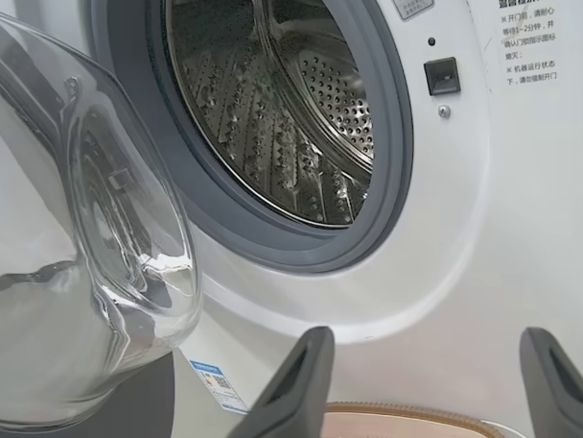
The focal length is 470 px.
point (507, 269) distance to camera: 303 mm
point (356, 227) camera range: 392 mm
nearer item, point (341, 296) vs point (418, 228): Point (418, 228)
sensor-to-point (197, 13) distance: 550 mm
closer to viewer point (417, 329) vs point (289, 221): Point (417, 329)
